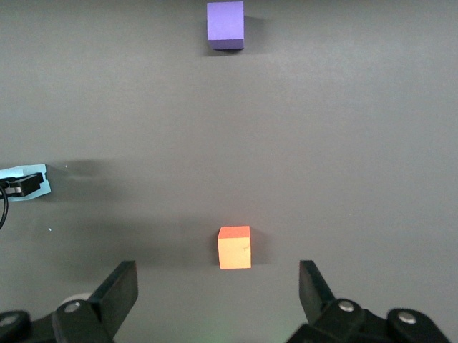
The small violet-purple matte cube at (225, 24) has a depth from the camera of 46.6 centimeters.
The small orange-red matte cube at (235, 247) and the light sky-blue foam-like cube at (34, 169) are 44.1 centimeters apart.
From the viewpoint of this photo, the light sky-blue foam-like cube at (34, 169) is 56.4 centimeters away.
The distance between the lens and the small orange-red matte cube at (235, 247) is 53.0 centimeters.
